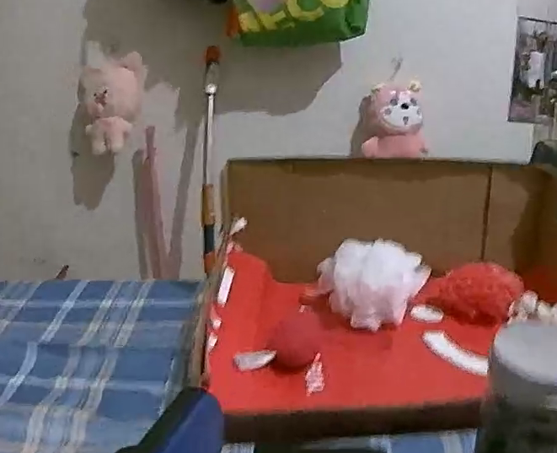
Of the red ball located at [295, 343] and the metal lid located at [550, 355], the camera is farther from the red ball.
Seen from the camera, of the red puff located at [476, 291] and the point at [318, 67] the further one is the point at [318, 67].
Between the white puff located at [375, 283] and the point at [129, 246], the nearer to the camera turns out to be the white puff located at [375, 283].
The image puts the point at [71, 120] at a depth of 1362 millimetres.
